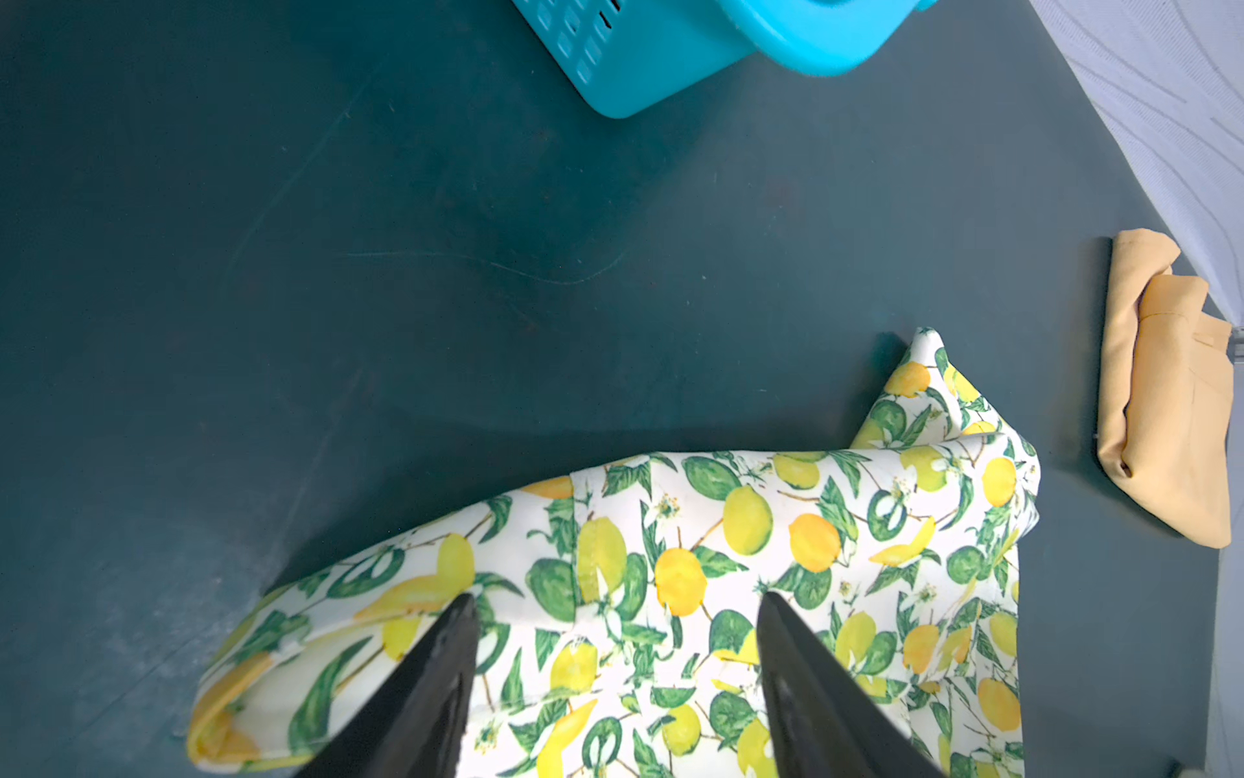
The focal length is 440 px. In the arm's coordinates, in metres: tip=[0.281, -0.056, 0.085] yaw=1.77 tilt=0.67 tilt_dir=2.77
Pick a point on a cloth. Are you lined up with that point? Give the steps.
Cloth: pixel (619, 563)
Where the gripper would land, going straight down: (562, 575)
Gap right in the picture ≈ 0.019 m
Gap up in the picture ≈ 0.000 m
Picture right, in the arm's axes = (cos(yaw), sin(yaw)) = (cos(1.77), sin(1.77)) = (-0.198, 0.980)
Picture up, in the arm's axes = (-sin(yaw), cos(yaw)) = (-0.980, -0.198)
Move = gap right × picture right + gap up × picture up = 0.019 × (-0.198, 0.980) + 0.000 × (-0.980, -0.198) = (-0.004, 0.019) m
New position = tip + move = (0.281, -0.056) + (-0.004, 0.019) = (0.277, -0.037) m
Distance to move = √((-0.004)² + 0.019²) = 0.019 m
Lined up (within 0.02 m)? 0.019 < 0.02, so yes
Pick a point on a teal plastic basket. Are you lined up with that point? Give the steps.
Teal plastic basket: pixel (632, 50)
Where the gripper would land, going straight down: (562, 575)
Gap right in the picture ≈ 0.019 m
Gap up in the picture ≈ 0.152 m
Picture right, in the arm's axes = (cos(yaw), sin(yaw)) = (cos(1.77), sin(1.77)) = (-0.198, 0.980)
Picture up, in the arm's axes = (-sin(yaw), cos(yaw)) = (-0.980, -0.198)
Move = gap right × picture right + gap up × picture up = 0.019 × (-0.198, 0.980) + 0.152 × (-0.980, -0.198) = (-0.153, -0.011) m
New position = tip + move = (0.281, -0.056) + (-0.153, -0.011) = (0.128, -0.067) m
Distance to move = √((-0.153)² + (-0.011)²) = 0.153 m
Lined up (within 0.02 m)? 0.153 ≥ 0.02, so no
